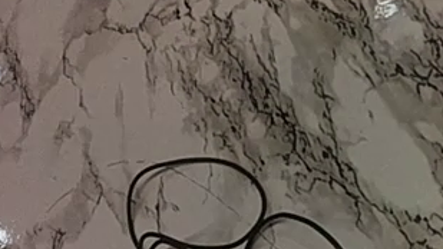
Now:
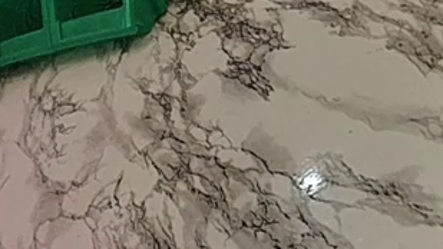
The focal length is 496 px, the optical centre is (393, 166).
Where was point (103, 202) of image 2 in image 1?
[168, 10]
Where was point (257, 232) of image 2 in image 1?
[421, 86]
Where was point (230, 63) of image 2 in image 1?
out of view
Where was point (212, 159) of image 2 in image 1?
out of view
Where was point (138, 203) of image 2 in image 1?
[221, 16]
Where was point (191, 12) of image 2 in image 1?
out of view
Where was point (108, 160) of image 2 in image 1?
out of view
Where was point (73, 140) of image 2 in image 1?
out of view
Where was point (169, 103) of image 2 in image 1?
out of view
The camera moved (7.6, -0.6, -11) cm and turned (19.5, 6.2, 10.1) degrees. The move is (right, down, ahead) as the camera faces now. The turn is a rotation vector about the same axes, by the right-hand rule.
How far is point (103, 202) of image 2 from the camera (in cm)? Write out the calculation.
Same point in image 1: (168, 10)
Lens distortion: too large to triangulate
Depth by eye ≈ 33.9 cm
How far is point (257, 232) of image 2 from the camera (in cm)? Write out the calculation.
Same point in image 1: (421, 86)
Lens distortion: too large to triangulate
Depth by eye ≈ 30.3 cm
